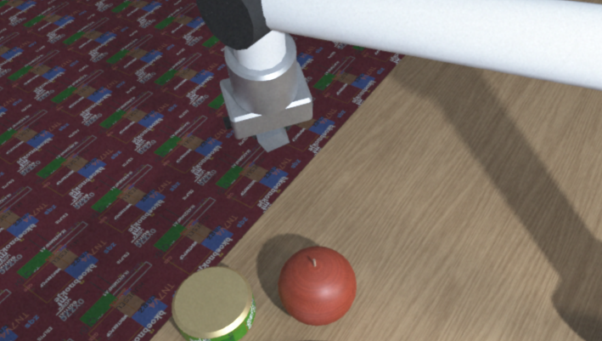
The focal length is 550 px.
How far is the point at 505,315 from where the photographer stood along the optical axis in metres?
0.57

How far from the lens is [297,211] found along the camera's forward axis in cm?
68.9

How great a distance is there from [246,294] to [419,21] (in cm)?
33.6

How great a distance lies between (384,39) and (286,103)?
19.3 centimetres

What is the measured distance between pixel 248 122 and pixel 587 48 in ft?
1.14

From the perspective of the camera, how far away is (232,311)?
1.845 feet

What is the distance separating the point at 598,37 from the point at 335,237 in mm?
397

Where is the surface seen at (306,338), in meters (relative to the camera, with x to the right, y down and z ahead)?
(0.006, 0.175, 0.573)

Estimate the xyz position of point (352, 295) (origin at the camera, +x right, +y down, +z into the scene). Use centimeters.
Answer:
(5.2, 12.6, 55.2)

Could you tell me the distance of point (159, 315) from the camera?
1401 mm

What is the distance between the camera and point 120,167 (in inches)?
69.98

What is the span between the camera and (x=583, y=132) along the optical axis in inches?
29.12

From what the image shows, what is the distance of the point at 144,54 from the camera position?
219.2 centimetres

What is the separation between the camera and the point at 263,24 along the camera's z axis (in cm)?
44.7

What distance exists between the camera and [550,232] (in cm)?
63.5

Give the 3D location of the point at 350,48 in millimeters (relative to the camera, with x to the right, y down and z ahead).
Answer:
(188, -466, 2111)
